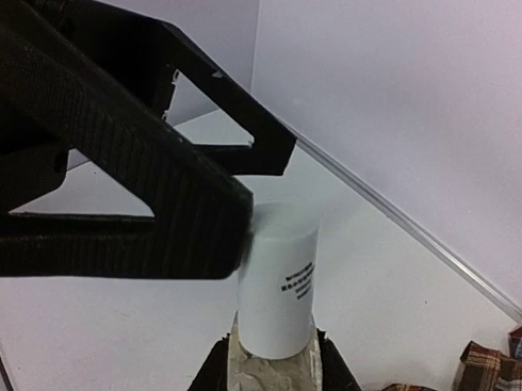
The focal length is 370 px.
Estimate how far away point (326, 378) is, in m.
0.072
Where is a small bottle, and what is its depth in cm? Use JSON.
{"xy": [275, 356], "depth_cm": 7.2}
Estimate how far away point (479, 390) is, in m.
0.389
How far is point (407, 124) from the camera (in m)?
0.642
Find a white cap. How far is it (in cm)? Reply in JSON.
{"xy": [277, 269], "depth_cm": 6.4}
